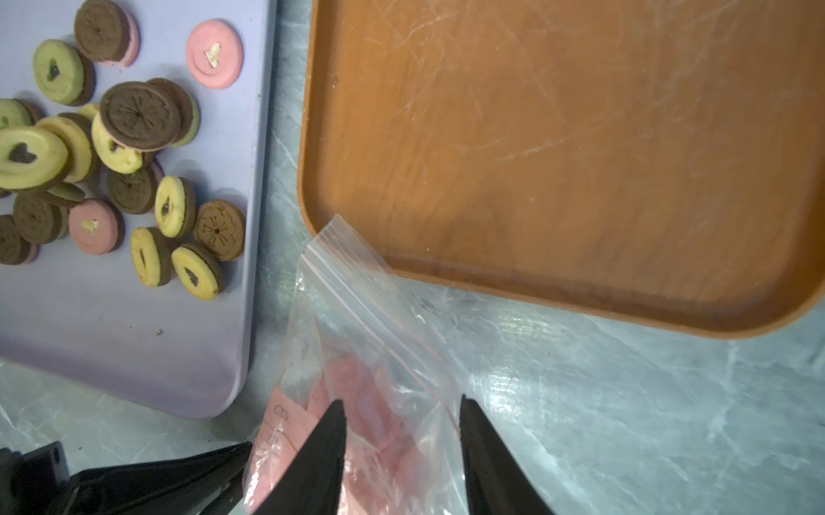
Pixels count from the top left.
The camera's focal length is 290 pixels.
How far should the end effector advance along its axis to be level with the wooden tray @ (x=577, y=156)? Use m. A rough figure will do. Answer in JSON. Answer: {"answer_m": 0.07}
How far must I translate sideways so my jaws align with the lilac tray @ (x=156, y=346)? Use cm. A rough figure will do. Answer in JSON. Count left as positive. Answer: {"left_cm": 16}
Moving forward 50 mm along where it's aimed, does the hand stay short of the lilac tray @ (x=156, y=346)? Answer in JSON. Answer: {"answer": true}
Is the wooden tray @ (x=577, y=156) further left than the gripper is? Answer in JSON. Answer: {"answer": false}
